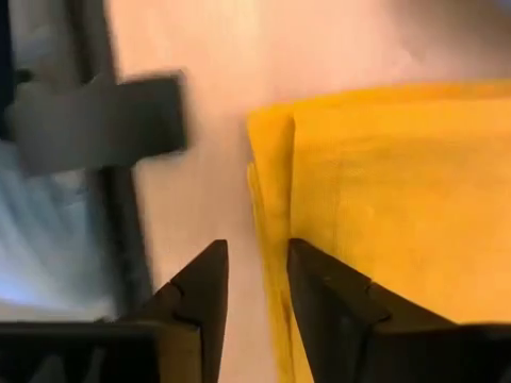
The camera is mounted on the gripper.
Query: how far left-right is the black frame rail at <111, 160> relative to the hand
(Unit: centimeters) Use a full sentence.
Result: Centering the tool tip on the black frame rail at <111, 160> calls for a sideways translation of 4.8cm left.
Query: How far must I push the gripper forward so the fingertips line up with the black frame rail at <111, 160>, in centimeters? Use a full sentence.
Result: The forward distance from the fingertips along the gripper's axis to the black frame rail at <111, 160> is 1.6cm.
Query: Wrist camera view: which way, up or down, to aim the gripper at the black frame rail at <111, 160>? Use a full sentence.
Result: To line up on the black frame rail at <111, 160>, the camera view shows the gripper should go up.
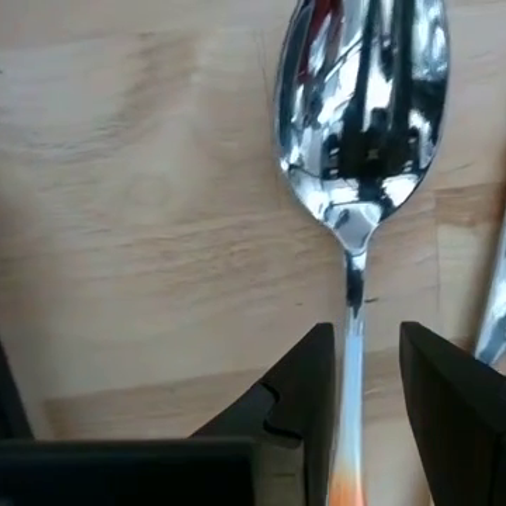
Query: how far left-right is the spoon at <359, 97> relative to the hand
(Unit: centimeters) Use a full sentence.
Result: Centering the tool tip on the spoon at <359, 97> calls for a sideways translation of 0.1cm left.
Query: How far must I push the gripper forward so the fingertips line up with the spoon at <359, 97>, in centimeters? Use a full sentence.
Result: The forward distance from the fingertips along the gripper's axis to the spoon at <359, 97> is 2.0cm.
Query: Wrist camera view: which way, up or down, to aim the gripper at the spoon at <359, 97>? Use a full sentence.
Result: To line up on the spoon at <359, 97>, the camera view shows the gripper should go up.
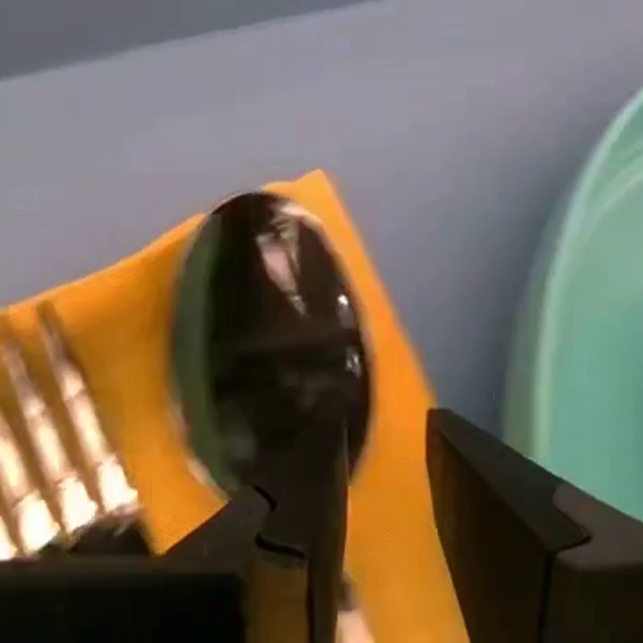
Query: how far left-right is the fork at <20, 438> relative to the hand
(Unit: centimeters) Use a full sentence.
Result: Centering the tool tip on the fork at <20, 438> calls for a sideways translation of 6.3cm left.
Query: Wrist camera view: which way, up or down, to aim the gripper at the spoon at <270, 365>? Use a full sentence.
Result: To line up on the spoon at <270, 365>, the camera view shows the gripper should go up.
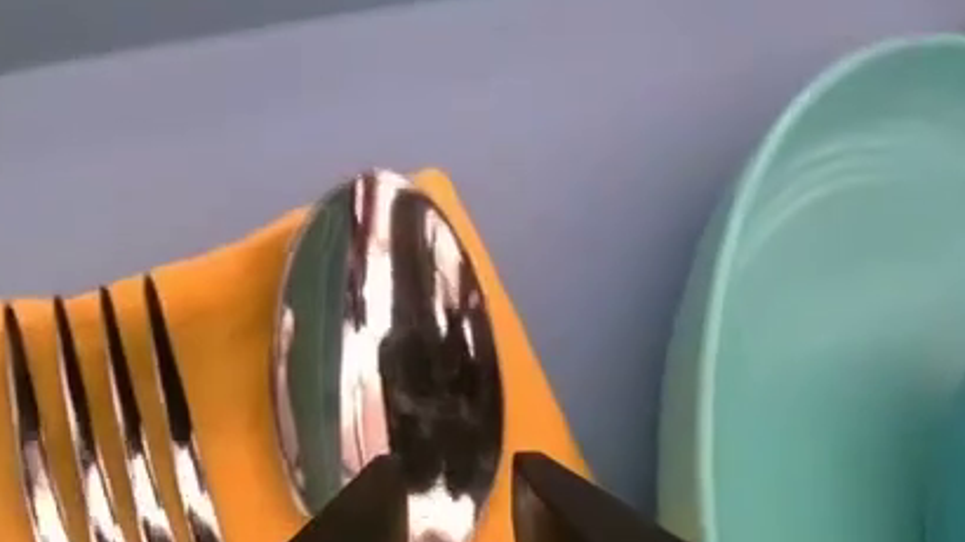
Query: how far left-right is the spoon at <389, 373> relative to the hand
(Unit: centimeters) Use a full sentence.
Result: Centering the tool tip on the spoon at <389, 373> calls for a sideways translation of 0.9cm left.
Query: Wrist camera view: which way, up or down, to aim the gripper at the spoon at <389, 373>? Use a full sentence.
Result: To line up on the spoon at <389, 373>, the camera view shows the gripper should go up.
